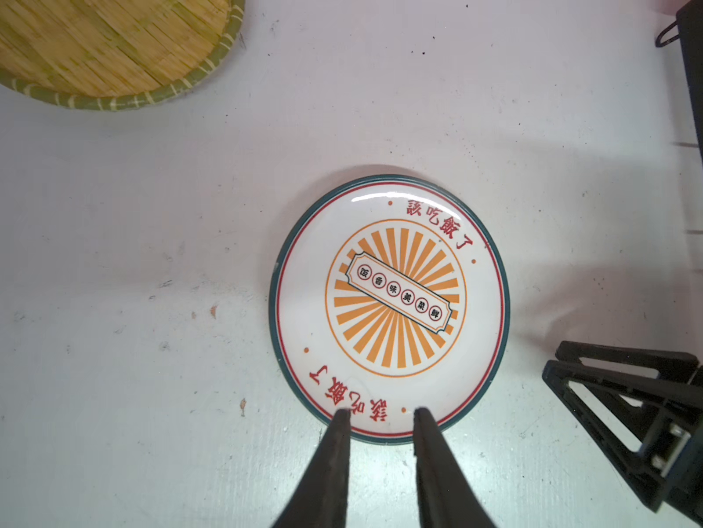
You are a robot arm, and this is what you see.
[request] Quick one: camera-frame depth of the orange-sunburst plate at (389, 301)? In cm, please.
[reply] 22.9
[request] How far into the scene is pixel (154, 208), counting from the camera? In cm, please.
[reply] 21.7
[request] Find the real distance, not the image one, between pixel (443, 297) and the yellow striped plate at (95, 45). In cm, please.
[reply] 29.6
